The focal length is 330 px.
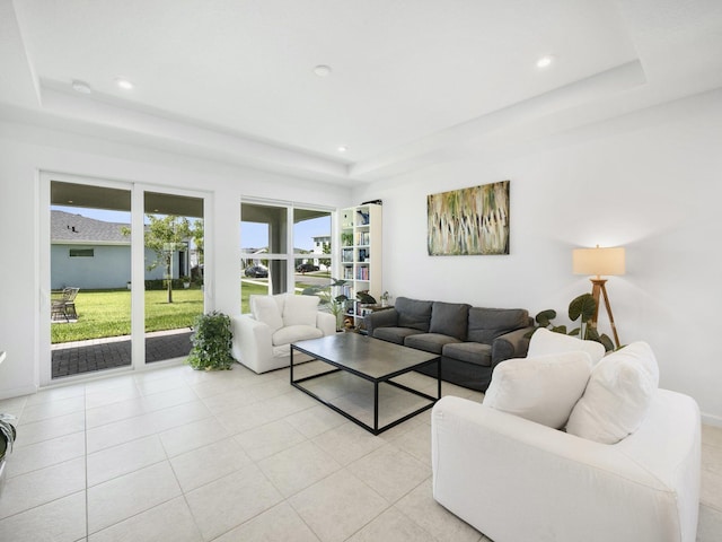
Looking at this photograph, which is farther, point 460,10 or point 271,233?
point 271,233

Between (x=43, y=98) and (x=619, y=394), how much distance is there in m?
4.95

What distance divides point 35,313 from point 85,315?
19.7 inches

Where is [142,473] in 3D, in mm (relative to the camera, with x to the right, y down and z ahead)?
(-1455, 1350, 2176)

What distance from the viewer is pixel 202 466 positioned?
225cm

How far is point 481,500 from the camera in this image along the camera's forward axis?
1619 mm

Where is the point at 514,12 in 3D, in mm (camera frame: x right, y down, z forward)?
(1020, -1708, 2162)

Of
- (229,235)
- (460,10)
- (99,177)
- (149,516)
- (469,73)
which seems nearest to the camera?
(149,516)

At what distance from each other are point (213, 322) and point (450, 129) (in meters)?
3.88

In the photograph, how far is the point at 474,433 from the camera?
1.60 m

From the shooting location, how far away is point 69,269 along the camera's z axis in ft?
12.5

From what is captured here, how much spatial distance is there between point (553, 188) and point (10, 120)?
230 inches

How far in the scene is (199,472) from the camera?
7.18 feet

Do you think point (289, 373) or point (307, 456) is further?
point (289, 373)

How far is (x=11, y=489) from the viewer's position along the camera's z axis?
201 cm

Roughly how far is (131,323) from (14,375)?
1100mm

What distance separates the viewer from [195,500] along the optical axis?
193 centimetres

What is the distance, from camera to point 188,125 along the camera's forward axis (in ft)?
12.9

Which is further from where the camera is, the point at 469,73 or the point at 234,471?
the point at 469,73

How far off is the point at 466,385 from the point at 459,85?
9.99 feet

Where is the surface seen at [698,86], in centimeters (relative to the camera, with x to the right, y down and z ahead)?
(285, -156, 276)

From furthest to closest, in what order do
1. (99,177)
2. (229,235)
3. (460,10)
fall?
(229,235)
(99,177)
(460,10)

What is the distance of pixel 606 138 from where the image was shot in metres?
3.38
